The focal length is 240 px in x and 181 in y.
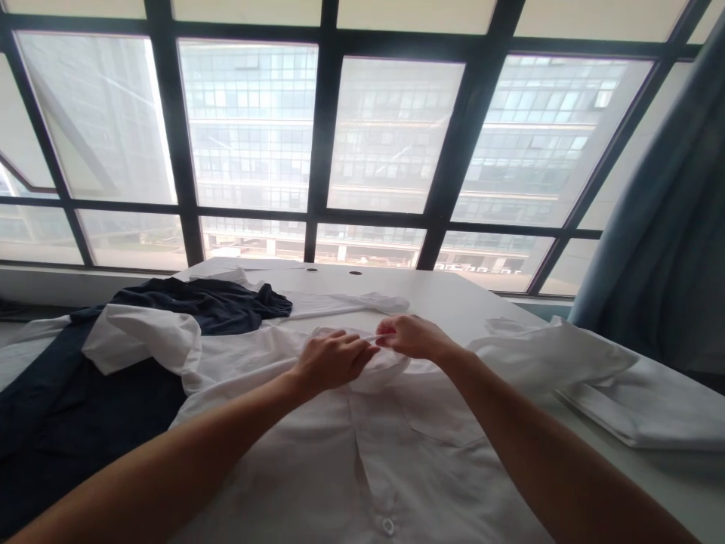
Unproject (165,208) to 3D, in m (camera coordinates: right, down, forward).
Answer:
(-1.273, -0.552, 1.368)

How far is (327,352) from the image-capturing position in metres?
0.322

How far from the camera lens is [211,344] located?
0.433 metres

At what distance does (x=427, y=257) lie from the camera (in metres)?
1.771

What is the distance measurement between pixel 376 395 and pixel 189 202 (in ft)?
5.673

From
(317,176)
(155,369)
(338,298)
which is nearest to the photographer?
(155,369)

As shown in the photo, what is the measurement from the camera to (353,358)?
32.9cm

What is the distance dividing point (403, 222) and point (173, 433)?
1.601 metres

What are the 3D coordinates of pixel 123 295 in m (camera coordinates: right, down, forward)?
(-0.653, 0.087, 0.556)

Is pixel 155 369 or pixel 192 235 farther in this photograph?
pixel 192 235

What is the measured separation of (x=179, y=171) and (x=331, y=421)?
1.789m

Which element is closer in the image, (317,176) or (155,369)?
(155,369)

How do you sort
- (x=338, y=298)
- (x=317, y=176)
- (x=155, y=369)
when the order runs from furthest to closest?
1. (x=317, y=176)
2. (x=338, y=298)
3. (x=155, y=369)

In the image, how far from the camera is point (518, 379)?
45.9 cm

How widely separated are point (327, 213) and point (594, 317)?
1.963 metres

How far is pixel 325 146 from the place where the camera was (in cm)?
137.2

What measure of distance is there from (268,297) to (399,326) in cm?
42.0

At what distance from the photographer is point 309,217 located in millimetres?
1520

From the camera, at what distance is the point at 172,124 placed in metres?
1.168

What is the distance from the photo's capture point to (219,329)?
19.41 inches

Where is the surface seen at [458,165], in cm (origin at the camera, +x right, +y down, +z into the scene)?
(53.3, -81.6, 153.2)

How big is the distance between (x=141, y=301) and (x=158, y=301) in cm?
4.6

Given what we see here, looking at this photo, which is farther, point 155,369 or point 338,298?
point 338,298
